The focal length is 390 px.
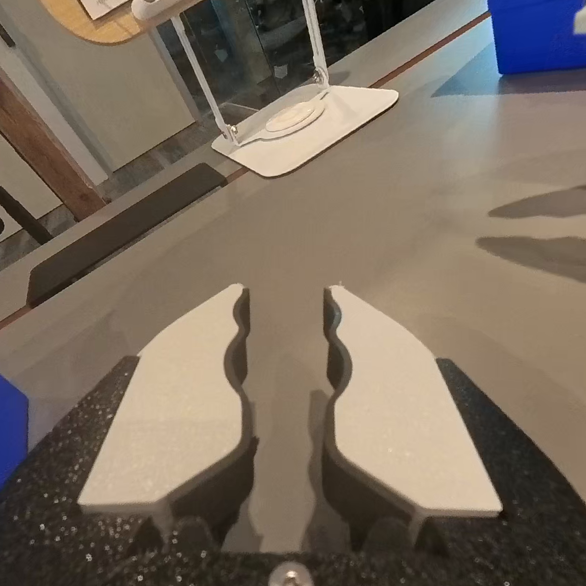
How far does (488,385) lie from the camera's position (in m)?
0.16

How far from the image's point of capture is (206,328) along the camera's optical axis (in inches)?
4.08

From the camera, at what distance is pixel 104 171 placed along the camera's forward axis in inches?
135.94

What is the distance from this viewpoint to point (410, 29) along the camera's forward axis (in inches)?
22.56

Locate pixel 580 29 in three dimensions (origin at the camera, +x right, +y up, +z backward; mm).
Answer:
(106, 97, -153)

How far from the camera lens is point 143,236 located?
0.42m

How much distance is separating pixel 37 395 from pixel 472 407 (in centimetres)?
30.9

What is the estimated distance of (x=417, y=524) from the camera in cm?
6.1

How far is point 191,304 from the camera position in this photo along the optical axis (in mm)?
292

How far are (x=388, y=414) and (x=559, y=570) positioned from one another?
0.03 meters

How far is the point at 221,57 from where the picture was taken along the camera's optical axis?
12.241ft

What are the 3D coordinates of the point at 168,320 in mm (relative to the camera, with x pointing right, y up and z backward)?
(-93, -22, -287)

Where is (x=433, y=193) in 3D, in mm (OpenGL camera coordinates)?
(97, 67, -276)

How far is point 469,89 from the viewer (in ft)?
1.21
